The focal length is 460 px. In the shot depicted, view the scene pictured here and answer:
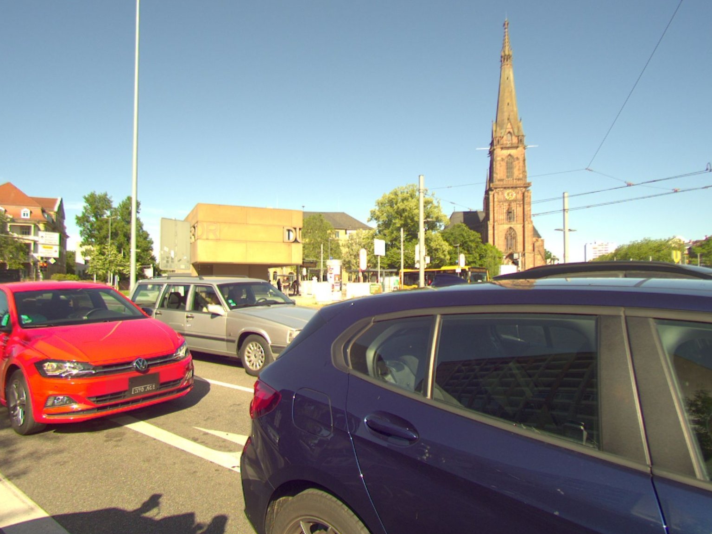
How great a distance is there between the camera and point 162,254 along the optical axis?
558 inches

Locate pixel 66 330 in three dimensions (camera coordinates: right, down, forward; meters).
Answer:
(-2.94, 0.63, 4.48)

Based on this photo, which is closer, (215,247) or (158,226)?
(158,226)

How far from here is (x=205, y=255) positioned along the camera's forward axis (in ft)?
121

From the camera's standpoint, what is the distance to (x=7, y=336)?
14.5 ft

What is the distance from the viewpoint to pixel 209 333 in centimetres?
706

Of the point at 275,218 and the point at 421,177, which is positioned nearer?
the point at 421,177

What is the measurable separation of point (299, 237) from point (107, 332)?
36.4m

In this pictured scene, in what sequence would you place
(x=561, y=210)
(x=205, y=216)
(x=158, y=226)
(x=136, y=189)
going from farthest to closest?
(x=205, y=216), (x=561, y=210), (x=136, y=189), (x=158, y=226)

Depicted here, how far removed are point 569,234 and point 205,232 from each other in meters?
26.6

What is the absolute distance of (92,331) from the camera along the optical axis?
456 cm

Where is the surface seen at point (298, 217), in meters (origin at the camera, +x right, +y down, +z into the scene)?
(-5.12, -4.29, 40.61)

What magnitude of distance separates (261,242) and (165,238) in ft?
81.6

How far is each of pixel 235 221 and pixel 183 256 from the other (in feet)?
78.0

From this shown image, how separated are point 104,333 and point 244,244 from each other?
34.5 m

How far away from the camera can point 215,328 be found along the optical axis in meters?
7.10

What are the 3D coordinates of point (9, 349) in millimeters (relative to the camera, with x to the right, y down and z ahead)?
(-3479, 802, 4375)

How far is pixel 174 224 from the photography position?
1452 cm

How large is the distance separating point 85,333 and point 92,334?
0.10 metres

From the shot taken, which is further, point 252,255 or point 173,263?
point 252,255

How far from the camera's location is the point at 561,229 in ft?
102

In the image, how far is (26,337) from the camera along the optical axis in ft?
13.9

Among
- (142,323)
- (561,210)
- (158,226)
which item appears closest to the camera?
(142,323)
